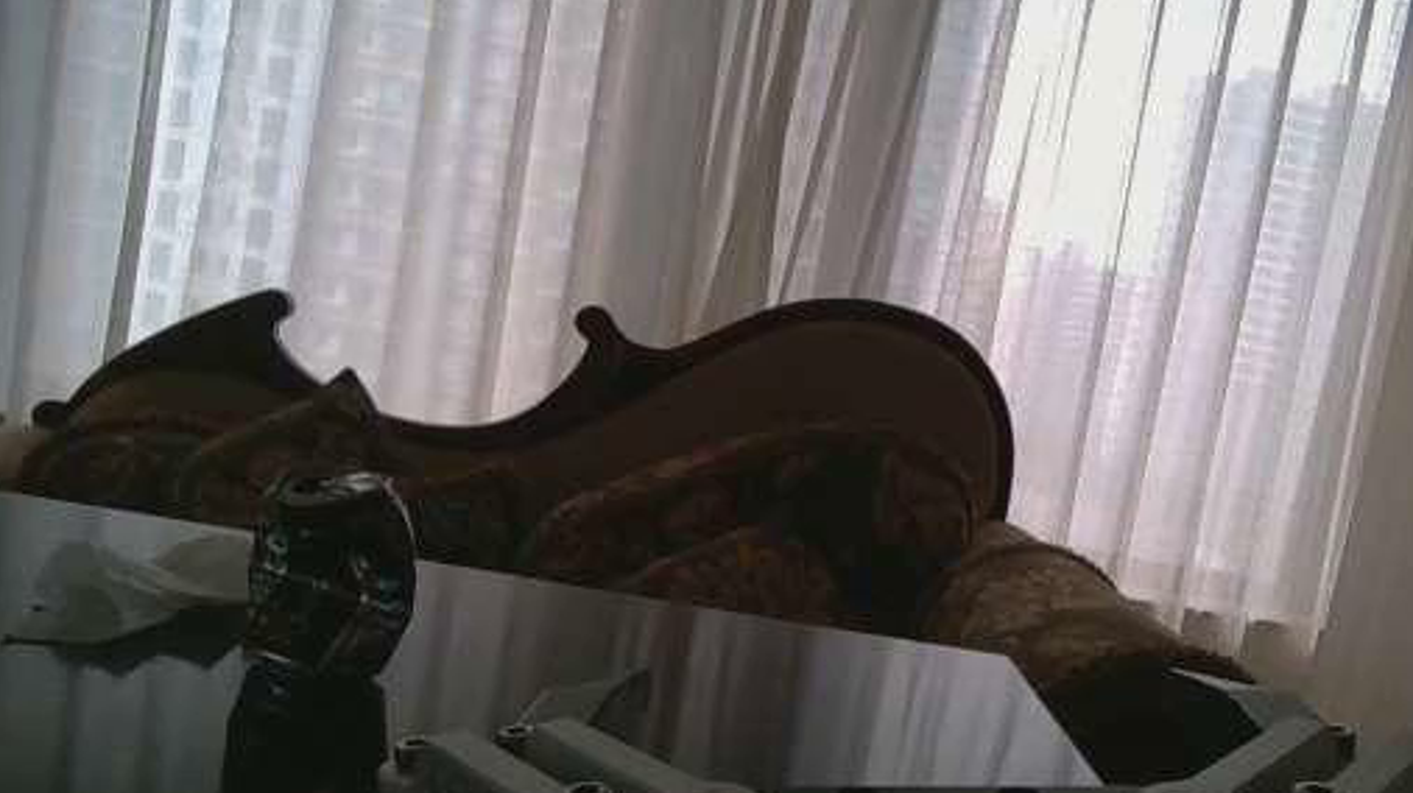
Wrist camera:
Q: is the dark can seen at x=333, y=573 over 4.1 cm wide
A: yes
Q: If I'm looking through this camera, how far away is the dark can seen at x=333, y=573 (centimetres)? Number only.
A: 50.9
